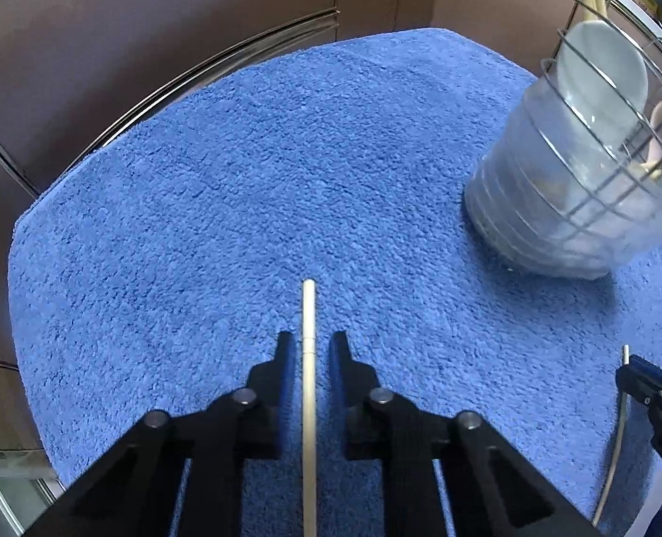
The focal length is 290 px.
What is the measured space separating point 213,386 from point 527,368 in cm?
14.4

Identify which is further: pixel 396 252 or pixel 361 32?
pixel 361 32

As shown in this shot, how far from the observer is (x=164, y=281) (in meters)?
0.119

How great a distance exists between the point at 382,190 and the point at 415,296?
0.058m

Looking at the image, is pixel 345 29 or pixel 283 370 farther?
pixel 345 29

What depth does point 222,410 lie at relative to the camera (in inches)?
2.79

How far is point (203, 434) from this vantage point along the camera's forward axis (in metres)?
0.060

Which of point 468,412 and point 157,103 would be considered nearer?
point 468,412

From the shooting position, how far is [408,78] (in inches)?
7.66

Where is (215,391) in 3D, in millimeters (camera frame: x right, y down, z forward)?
(-46, 50, 103)

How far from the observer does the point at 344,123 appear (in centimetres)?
16.5

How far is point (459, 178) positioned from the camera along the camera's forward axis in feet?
0.503

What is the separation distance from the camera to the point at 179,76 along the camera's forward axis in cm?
26.3

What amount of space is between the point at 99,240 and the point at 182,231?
0.183ft

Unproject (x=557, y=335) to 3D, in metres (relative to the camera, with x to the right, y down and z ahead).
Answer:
(0.124, 0.037, 0.120)

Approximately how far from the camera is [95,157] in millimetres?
149

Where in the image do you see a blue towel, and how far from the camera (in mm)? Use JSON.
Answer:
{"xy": [223, 182], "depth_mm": 142}

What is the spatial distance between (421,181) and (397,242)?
43 mm
